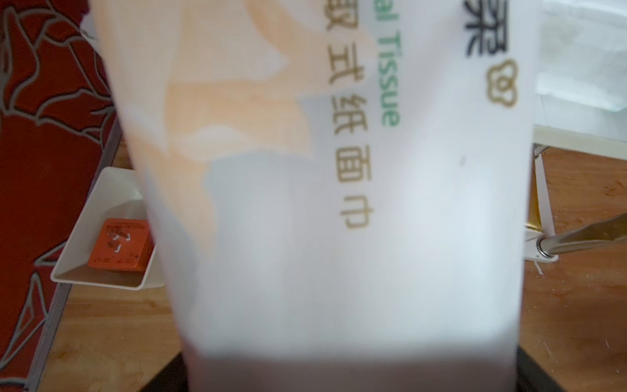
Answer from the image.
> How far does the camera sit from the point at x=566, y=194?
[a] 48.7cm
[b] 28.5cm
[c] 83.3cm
[a]
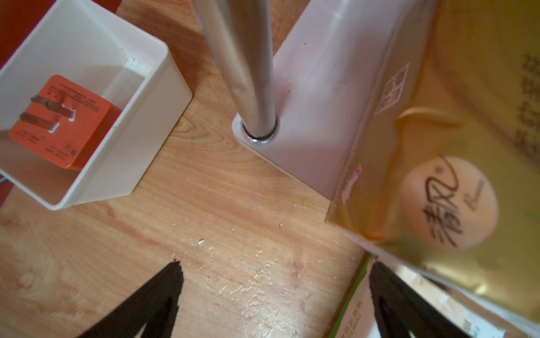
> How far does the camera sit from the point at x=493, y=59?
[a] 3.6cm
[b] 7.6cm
[b]
